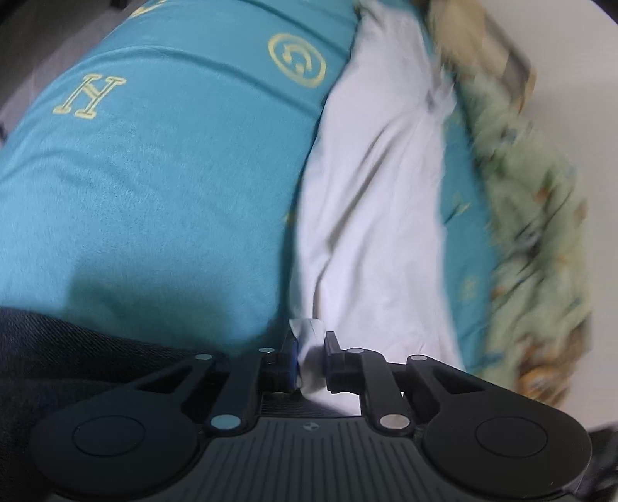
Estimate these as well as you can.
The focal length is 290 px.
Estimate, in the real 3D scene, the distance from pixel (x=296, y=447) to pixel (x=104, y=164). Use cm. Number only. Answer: 19.0
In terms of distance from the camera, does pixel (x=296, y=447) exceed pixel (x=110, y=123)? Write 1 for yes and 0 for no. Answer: 0
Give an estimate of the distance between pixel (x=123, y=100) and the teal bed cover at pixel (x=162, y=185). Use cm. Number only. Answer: 7.8
